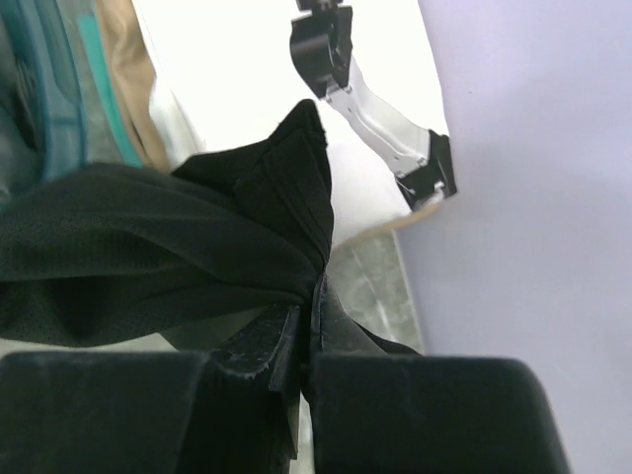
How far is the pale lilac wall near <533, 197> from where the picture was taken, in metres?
0.300 m

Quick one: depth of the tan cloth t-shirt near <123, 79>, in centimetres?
25.0 cm

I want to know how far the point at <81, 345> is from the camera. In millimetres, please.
130 mm

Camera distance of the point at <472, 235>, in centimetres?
36.4 cm

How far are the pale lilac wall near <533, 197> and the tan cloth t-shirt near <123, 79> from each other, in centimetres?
30.6 cm

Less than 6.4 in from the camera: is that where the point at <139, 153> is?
no

